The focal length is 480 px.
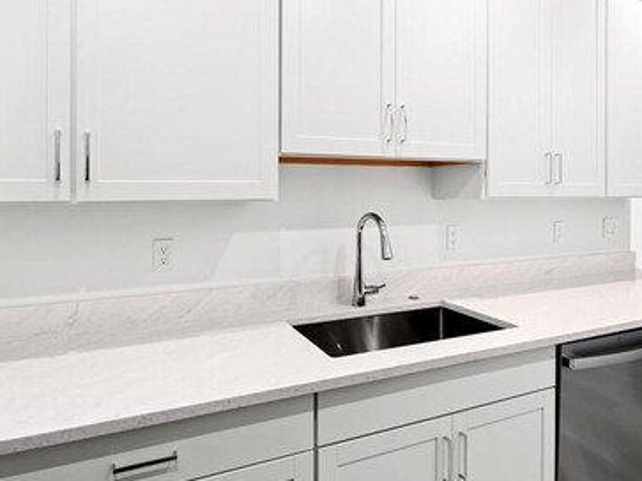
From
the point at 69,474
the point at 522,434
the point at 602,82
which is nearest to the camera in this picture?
the point at 69,474

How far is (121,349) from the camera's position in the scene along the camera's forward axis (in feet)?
4.79

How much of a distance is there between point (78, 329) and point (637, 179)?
2661 mm

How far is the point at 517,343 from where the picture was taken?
5.12 feet

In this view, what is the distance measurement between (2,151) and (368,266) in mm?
1440

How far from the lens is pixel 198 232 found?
1.79 metres

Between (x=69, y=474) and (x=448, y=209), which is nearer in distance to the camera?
(x=69, y=474)

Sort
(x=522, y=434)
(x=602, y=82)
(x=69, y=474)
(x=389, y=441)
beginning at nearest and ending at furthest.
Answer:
(x=69, y=474), (x=389, y=441), (x=522, y=434), (x=602, y=82)

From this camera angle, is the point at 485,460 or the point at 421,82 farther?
the point at 421,82

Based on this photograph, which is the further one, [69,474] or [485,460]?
[485,460]

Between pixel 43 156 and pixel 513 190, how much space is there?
180 cm

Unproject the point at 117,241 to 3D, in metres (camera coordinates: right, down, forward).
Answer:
(-0.72, 0.00, 1.65)

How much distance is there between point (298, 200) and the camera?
1987 mm

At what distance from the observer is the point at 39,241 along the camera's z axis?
5.01 ft

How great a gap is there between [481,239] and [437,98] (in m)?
0.88

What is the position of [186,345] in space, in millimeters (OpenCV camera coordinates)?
(-425, 329, 1494)

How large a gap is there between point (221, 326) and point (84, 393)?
2.04ft

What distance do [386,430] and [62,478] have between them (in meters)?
0.82

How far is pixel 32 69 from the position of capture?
121cm

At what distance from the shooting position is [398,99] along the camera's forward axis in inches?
70.3

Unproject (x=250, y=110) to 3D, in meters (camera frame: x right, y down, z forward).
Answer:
(-0.23, -0.42, 1.51)

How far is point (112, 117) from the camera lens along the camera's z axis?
131cm

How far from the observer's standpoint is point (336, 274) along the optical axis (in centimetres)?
208
